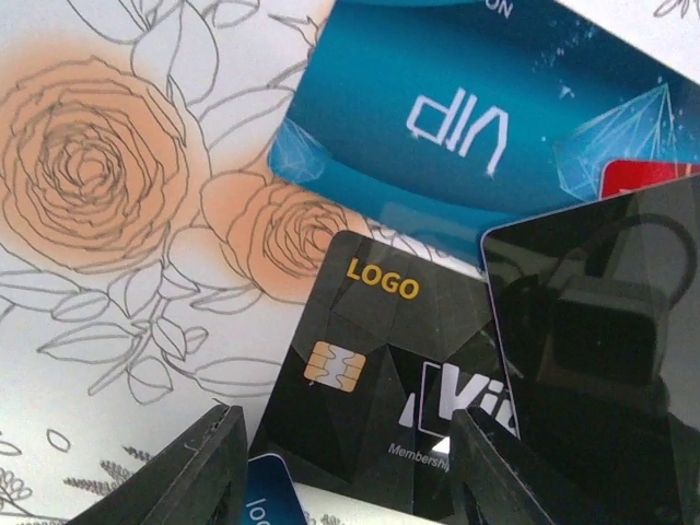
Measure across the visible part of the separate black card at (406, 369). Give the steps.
True span ≈ 5.3 cm
Edge pixels: (358, 497), (445, 268)
Apparent span = √((445 - 358)² + (497 - 268)²) = 245 px
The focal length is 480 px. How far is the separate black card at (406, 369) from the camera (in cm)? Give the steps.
Distance from the camera = focal length · true span / apparent span = 480 · 5.3 / 245 = 10.4 cm
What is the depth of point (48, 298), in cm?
9.0
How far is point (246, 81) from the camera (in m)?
0.088
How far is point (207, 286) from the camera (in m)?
0.093
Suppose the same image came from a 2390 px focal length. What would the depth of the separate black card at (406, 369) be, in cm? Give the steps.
Distance from the camera = focal length · true span / apparent span = 2390 · 5.3 / 245 = 51.7 cm
